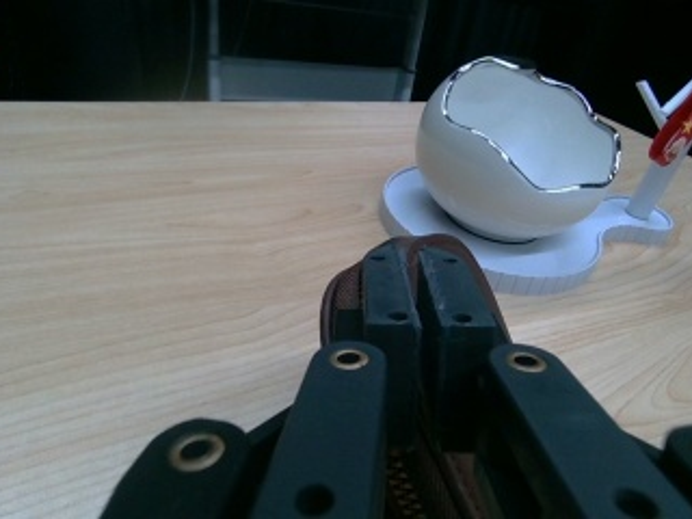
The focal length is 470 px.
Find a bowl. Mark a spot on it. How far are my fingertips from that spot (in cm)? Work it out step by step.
Where the fingertips would meet: at (403, 291), depth ≈ 11.4 cm
Bowl: at (502, 163), depth ≈ 26.9 cm
Ahead = object depth − fingertip depth = 26.9 − 11.4 = 15.5 cm
Right of the fingertips ≈ 7.0 cm
Down from the fingertips ≈ -6.3 cm
Straight-line distance = √(ahead² + right² + down²) = √(15.5² + 7.0² + (-6.3)²) = 18.1 cm
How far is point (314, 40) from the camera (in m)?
1.662
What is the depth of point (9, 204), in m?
0.297
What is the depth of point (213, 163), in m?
0.386
